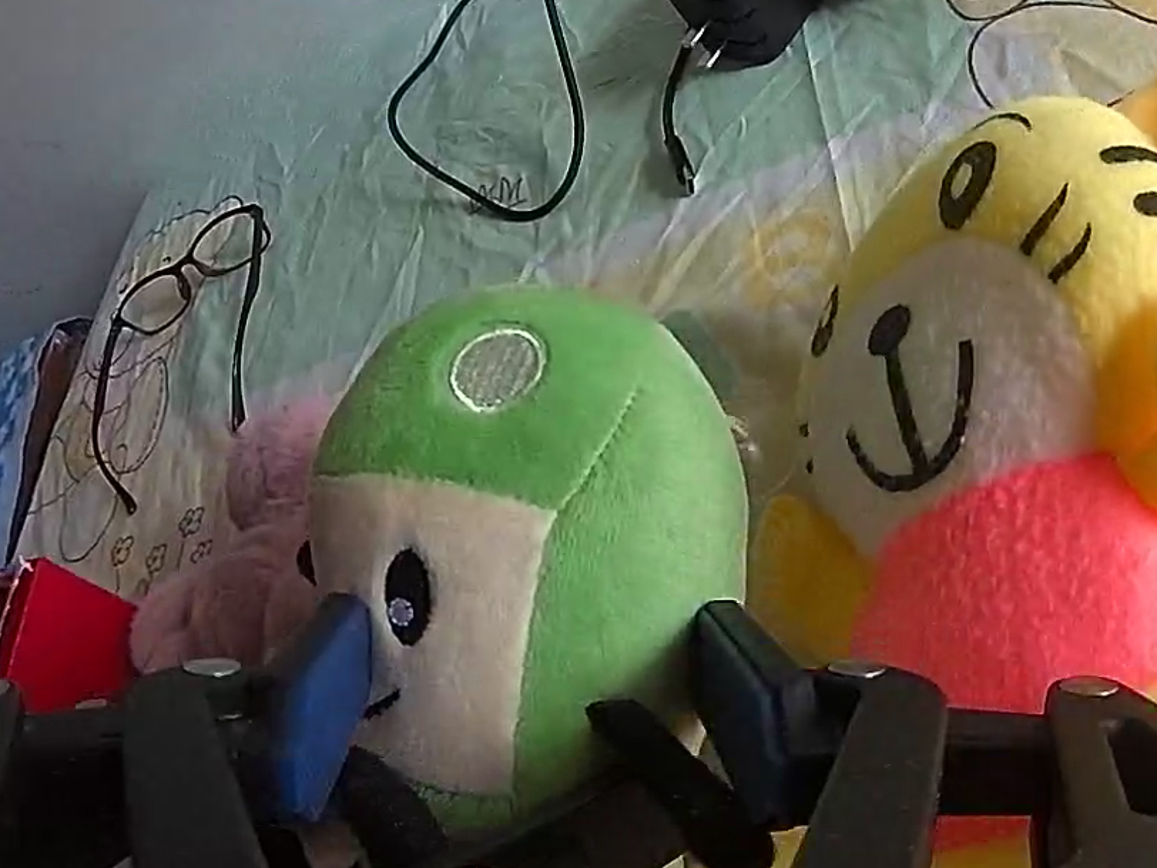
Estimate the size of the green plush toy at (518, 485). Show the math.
Physical size ≈ 6.6 cm
Edges: (468, 297), (594, 771)
Size in pixels = √((594 - 468)² + (771 - 297)²) = 490 px
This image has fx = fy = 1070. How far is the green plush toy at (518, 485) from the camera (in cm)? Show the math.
Depth = focal length · physical size / size in pixels = 1070 · 6.6 / 490 = 14.4 cm
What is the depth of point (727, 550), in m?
0.137
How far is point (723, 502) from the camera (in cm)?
13.8
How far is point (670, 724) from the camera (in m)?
0.129
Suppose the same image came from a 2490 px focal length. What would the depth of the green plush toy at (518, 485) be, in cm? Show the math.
Depth = focal length · physical size / size in pixels = 2490 · 6.6 / 490 = 33.5 cm
